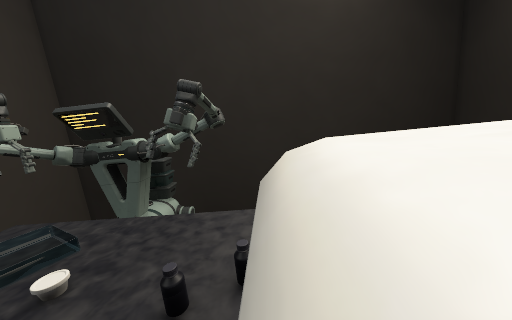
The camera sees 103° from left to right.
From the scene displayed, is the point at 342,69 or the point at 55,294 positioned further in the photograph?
the point at 342,69

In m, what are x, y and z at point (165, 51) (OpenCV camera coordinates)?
(-0.804, -0.964, 1.823)

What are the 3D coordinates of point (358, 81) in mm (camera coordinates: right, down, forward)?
(884, -677, 1770)

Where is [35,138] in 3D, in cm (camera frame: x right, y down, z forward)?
(-188.9, -18.4, 175.7)

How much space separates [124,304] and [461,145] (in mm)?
535

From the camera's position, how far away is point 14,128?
2.207ft

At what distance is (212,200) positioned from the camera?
6.812 ft

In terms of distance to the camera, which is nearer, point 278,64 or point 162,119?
point 278,64

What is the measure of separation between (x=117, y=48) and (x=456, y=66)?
2.92 m

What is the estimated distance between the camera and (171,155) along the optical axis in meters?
2.01

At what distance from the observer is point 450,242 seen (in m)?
0.03

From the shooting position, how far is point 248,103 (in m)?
1.87

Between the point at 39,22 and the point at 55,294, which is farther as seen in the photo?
the point at 39,22

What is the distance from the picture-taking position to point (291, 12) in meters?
1.70

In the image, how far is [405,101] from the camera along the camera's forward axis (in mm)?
1777

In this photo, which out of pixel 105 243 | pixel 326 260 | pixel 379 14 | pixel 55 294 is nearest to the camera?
pixel 326 260

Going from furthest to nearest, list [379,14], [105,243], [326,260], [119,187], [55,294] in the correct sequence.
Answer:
1. [379,14]
2. [119,187]
3. [105,243]
4. [55,294]
5. [326,260]

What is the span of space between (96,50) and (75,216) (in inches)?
63.22

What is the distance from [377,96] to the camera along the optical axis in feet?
5.85

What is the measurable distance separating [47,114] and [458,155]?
2699 mm

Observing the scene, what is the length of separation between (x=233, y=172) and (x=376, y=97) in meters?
1.45

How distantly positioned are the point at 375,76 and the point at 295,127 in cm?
79.0

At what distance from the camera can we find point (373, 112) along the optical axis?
1812mm
